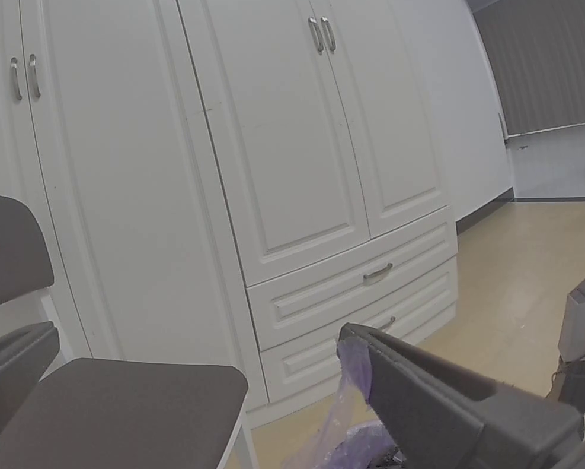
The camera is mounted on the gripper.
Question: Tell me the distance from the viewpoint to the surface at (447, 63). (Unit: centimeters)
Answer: 191.7 cm

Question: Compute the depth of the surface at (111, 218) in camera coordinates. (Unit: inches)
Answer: 23.3 in

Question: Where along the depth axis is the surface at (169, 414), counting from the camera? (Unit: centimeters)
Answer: 36.3 cm

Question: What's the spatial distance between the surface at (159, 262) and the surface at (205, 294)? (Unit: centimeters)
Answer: 13.8 cm

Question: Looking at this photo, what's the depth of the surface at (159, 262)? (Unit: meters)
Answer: 0.655 m

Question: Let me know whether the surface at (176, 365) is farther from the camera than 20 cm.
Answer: yes

